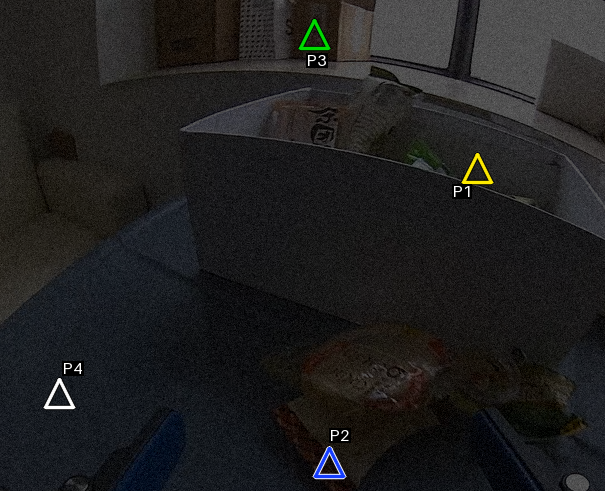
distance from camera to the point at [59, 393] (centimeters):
17.3
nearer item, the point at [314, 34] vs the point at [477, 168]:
point at [477, 168]
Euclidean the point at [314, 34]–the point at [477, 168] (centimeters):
60.0
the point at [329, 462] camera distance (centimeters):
14.1
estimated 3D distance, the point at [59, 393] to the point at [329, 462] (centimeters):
18.4
